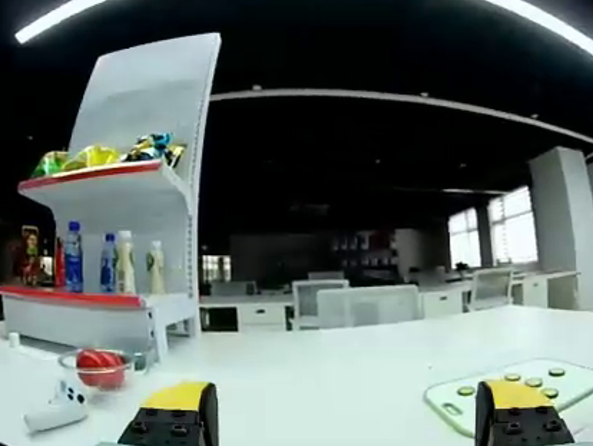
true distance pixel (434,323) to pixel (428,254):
366 cm.
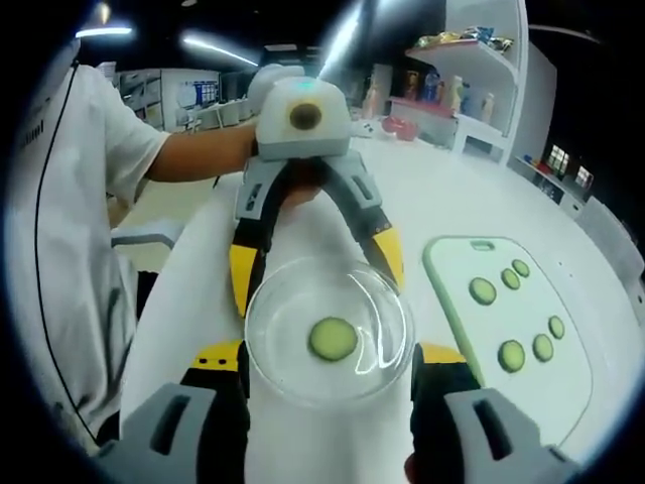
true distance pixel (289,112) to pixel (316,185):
8 cm.
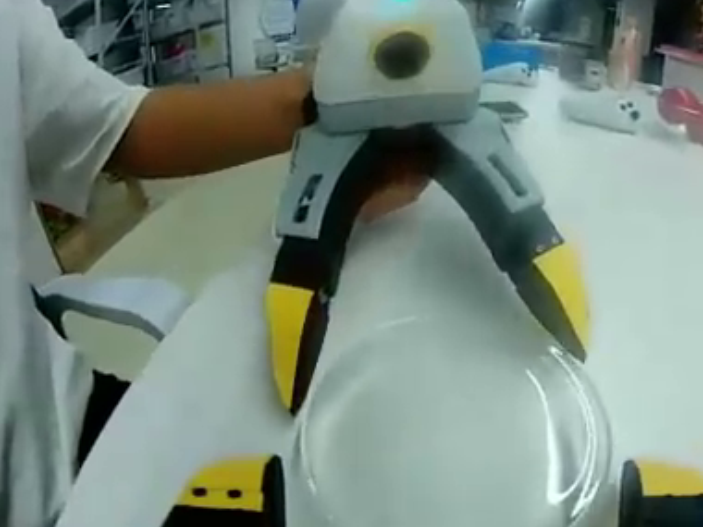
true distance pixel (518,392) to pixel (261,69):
657 cm.
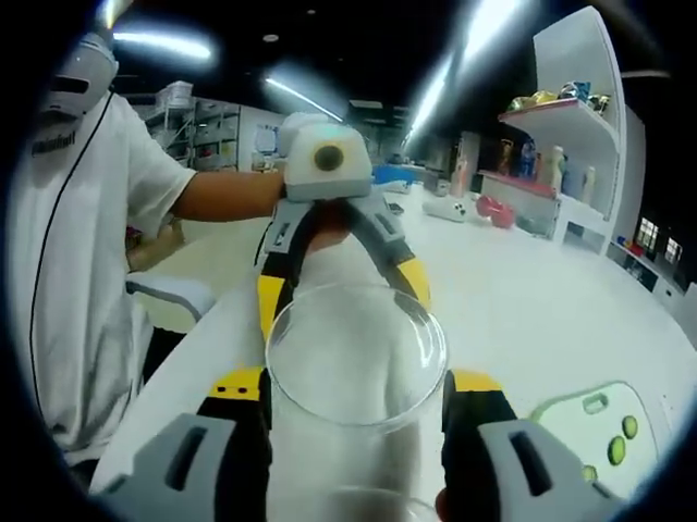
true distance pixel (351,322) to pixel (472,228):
49 cm.
